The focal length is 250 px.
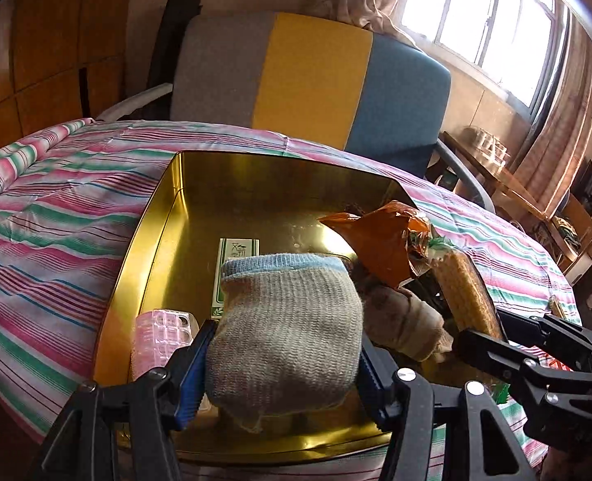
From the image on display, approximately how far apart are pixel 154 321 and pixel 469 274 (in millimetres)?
189

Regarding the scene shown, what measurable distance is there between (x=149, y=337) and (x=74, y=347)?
88mm

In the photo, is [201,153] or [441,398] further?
[201,153]

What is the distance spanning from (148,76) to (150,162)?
3.139 ft

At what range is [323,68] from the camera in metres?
0.78

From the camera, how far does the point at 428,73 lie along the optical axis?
29.42 inches

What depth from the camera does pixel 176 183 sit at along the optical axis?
256mm

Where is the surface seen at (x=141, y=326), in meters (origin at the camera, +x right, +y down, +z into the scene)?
(-0.093, 0.051, 0.126)

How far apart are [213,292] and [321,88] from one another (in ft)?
2.92

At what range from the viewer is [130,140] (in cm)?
35.7

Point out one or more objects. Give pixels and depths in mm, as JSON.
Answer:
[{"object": "pink case", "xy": [161, 340], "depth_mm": 122}, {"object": "green-white carton", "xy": [237, 248], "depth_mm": 183}, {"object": "gold tin box", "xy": [155, 233], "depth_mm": 201}, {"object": "blue cuff", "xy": [286, 264], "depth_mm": 112}]

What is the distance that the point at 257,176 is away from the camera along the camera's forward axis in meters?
0.28

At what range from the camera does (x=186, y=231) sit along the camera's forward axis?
0.23 meters

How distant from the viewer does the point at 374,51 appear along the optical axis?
2.385 feet

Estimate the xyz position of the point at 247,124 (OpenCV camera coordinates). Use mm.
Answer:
(-185, -461, 914)

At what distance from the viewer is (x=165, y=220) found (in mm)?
230

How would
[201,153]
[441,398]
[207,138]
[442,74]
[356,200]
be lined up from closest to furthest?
[441,398] → [201,153] → [356,200] → [207,138] → [442,74]

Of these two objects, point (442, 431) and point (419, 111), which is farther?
point (419, 111)
